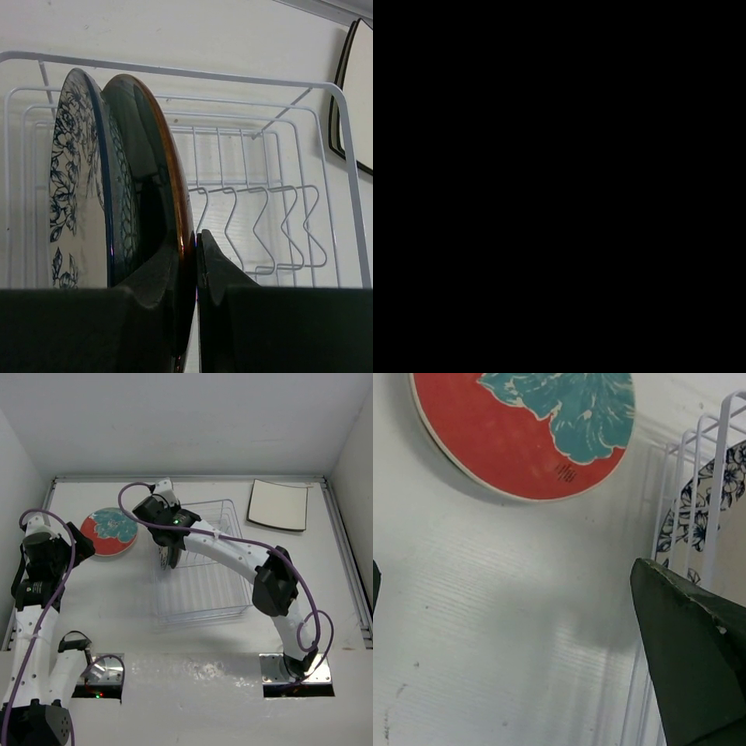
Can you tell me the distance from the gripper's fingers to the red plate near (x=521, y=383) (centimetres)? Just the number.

26.5

